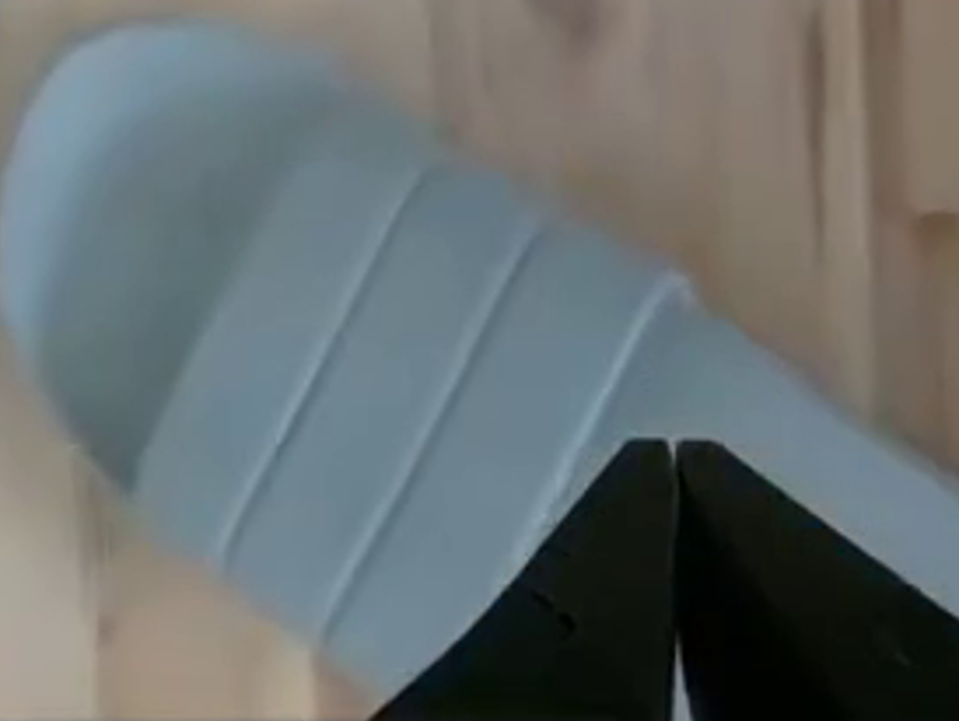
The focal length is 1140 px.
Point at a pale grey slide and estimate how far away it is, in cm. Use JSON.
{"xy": [358, 355], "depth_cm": 20.0}
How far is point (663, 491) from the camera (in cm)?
9.2
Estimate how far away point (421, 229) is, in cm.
20.0
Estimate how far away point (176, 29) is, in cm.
23.2
